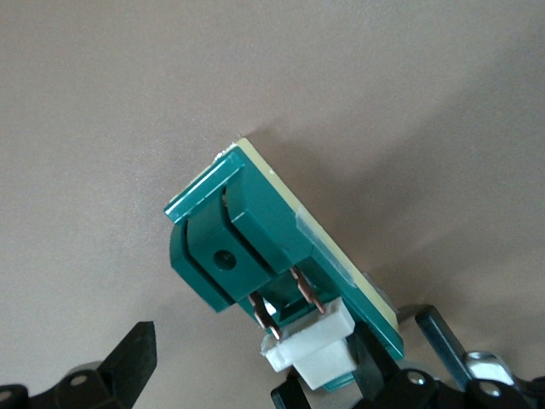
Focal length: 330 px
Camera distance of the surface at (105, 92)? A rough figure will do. 152 millimetres
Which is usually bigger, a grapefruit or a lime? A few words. A grapefruit
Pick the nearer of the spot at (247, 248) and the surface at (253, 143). the spot at (247, 248)
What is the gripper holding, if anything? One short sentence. The gripper isn't holding anything.
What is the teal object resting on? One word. Surface
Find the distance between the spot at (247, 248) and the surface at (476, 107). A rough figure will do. 106 millimetres
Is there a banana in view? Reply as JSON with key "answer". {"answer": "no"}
